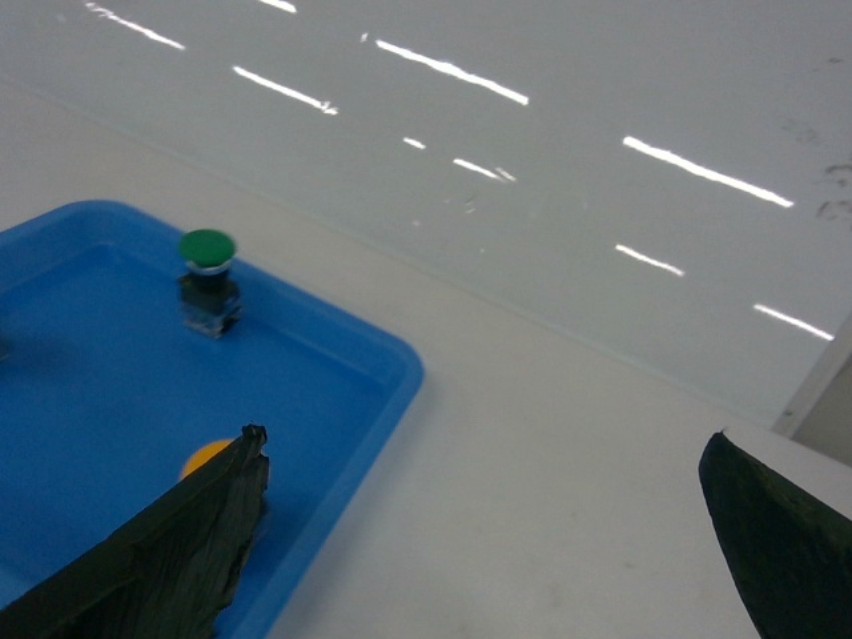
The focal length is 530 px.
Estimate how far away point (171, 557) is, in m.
0.070
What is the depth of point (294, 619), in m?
0.286
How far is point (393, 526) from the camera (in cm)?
33.9
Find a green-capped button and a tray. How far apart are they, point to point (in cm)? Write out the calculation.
Green-capped button: pixel (205, 246), depth ≈ 36.4 cm
Tray: pixel (113, 392), depth ≈ 35.3 cm
Offset across the image ≈ 11.4 cm
Depth offset = 36.4 − 35.3 = 1.1 cm
Total distance = √(offset across the image² + depth offset²) = √(11.4² + 1.1²) = 11.5 cm
